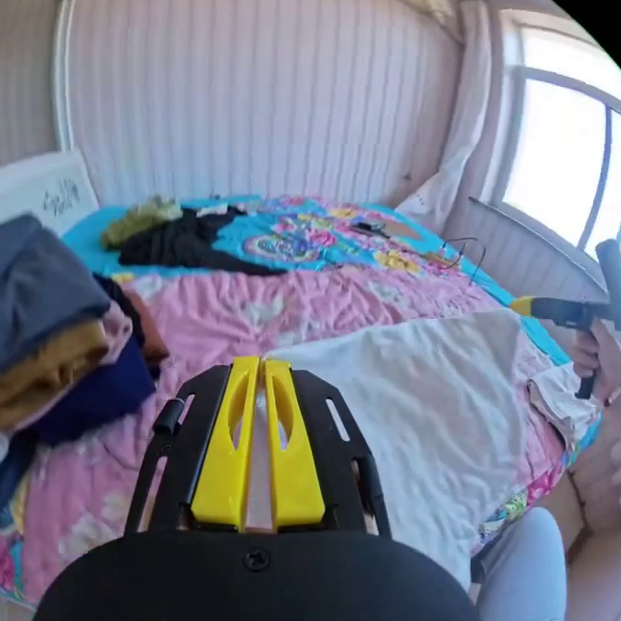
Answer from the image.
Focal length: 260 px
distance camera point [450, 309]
The z-distance from the camera to point [450, 309] is 91.6 centimeters.
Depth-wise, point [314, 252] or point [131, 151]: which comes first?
Of point [314, 252] and point [131, 151], the lower depth value goes to point [314, 252].
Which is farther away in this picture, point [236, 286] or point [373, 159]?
Of point [236, 286] and point [373, 159], the more distant from the viewpoint is point [373, 159].
